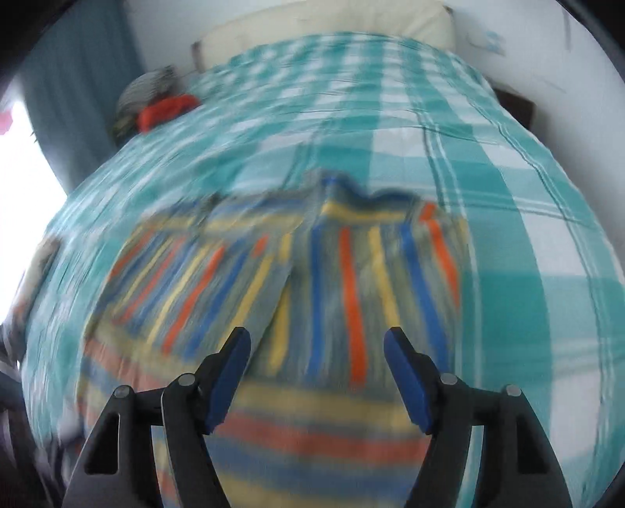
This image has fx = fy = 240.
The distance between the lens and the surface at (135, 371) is 17 centimetres.
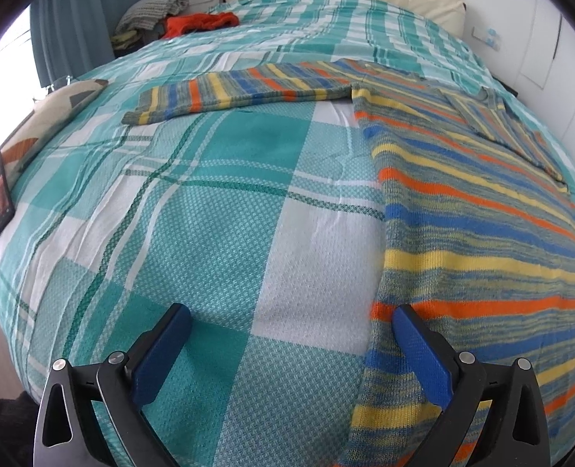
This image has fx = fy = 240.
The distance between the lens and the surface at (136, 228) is 12 centimetres.
